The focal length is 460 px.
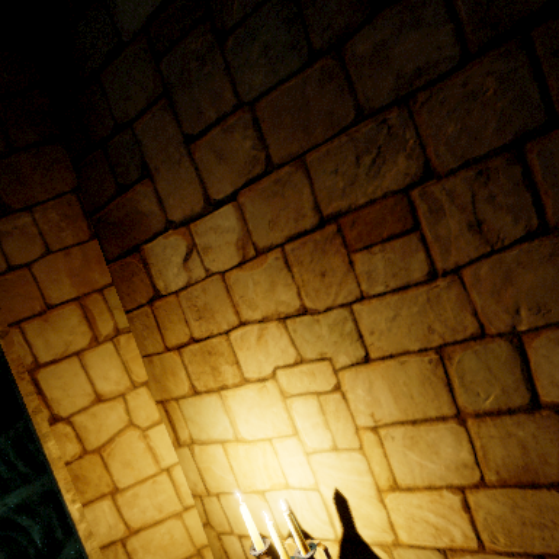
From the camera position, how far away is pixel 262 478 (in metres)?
2.78

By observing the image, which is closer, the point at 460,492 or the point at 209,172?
the point at 460,492

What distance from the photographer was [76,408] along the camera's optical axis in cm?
307

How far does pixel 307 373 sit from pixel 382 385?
0.41 metres

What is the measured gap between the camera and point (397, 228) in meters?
2.02

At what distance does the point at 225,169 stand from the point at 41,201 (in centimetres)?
143

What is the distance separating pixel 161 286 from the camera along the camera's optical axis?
287 centimetres

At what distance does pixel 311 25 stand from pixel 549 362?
1.66 meters

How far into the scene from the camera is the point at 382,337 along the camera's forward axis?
2153 mm

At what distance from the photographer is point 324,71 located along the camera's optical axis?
2.05 meters

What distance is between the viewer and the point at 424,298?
2.01m

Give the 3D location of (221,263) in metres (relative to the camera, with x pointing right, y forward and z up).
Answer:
(-0.33, 2.58, 0.08)

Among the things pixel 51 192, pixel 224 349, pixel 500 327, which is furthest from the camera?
pixel 51 192

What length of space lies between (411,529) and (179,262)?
1922 mm

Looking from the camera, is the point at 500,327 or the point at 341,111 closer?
the point at 500,327

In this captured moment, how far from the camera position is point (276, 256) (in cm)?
237

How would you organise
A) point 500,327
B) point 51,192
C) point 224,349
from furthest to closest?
point 51,192, point 224,349, point 500,327

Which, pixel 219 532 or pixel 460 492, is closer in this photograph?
pixel 460 492

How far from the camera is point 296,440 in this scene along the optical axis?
256cm

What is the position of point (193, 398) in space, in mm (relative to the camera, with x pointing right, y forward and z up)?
(-562, 2951, -778)

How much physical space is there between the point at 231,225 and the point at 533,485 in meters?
1.84

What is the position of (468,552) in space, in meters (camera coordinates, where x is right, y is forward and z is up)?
(0.90, 2.13, -1.30)

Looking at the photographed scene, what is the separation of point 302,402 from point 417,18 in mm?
1804
